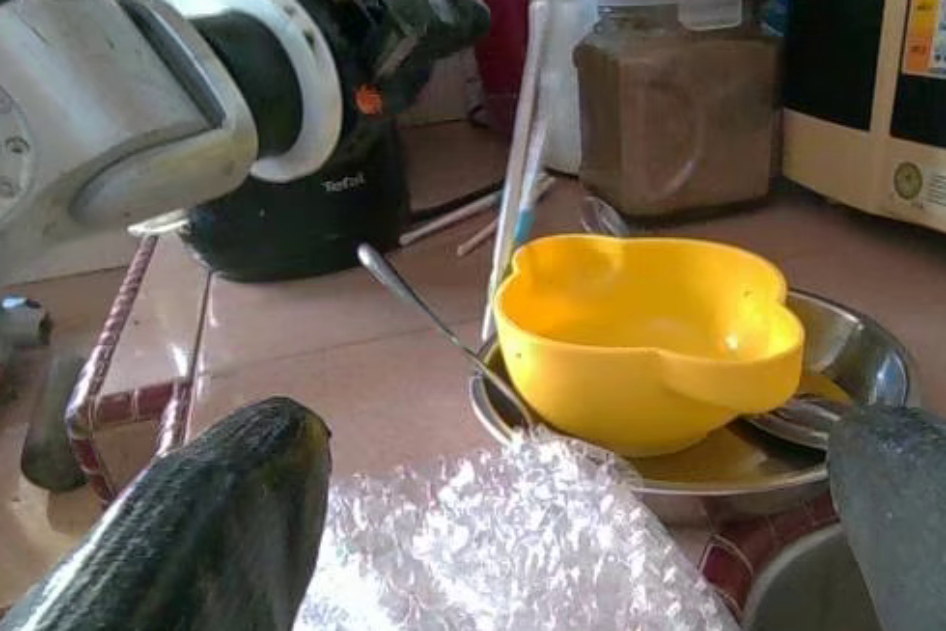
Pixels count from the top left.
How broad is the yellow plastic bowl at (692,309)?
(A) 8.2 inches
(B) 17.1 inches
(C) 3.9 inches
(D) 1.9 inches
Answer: C
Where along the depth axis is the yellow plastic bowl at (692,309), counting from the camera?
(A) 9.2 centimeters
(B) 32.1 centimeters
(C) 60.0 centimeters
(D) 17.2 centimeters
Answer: B
